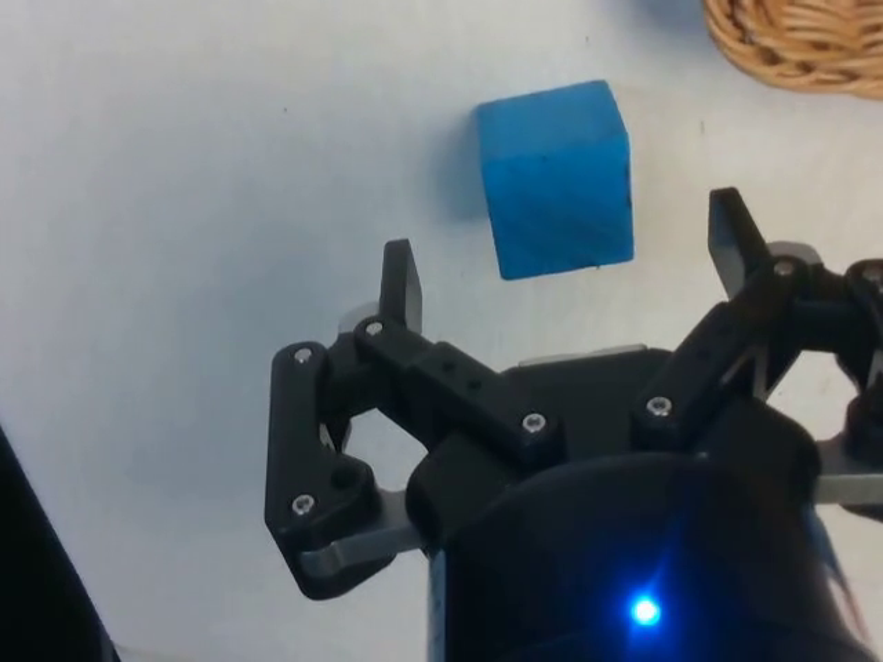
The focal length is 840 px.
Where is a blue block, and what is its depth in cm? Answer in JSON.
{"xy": [555, 178], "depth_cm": 28.1}
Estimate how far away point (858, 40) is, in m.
0.26
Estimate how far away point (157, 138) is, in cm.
32.6
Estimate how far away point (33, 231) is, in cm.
35.1
